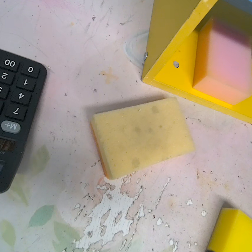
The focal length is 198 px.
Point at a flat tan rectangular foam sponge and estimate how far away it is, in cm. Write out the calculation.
Position in the image: (142, 138)
Opposite edges: (134, 105), (151, 165)
Size in the image = sqrt((151 - 134)^2 + (165 - 105)^2) = 62 px
True size: about 6.9 cm
Distance from the camera = focal length * true size / size in the image = 198 * 6.9 / 62 = 22.0 cm
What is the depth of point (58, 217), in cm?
20.5
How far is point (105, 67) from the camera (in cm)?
26.3
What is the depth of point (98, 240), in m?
0.211
